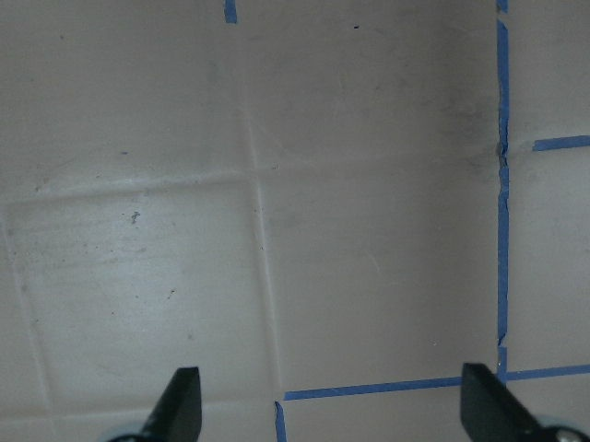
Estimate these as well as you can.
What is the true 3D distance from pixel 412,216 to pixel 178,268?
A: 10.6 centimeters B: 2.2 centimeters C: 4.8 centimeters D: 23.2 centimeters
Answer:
D
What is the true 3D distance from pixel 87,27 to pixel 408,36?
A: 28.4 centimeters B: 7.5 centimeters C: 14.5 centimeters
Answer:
A
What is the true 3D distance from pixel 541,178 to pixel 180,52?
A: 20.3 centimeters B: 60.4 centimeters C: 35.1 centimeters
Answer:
C
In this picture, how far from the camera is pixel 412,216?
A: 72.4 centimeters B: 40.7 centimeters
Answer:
B
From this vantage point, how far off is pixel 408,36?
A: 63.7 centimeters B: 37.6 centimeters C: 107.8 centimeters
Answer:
B
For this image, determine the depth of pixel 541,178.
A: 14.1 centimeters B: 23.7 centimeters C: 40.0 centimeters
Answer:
C
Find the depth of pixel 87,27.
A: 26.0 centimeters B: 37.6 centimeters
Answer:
B
